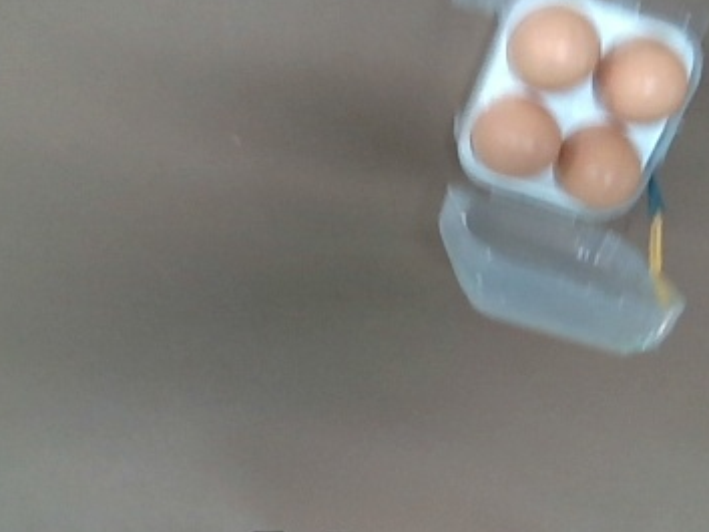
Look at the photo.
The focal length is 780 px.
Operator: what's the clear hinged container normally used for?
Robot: It's used to hold and protect eggs during storage or transport.
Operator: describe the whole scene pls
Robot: An open plastic carton with four brown eggs sits toward the upper right, with its clear lid folded out below it. A thin item with blue and yellow parts is partly visible beside the carton. The rest of the view is a plain brownish-grey surface, and the image is a bit blurry.
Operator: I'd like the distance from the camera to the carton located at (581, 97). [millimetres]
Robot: 385 millimeters.
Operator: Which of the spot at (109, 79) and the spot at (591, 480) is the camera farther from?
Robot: The spot at (591, 480).
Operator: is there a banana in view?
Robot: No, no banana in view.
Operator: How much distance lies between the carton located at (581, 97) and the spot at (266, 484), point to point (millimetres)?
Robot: 329 millimeters.
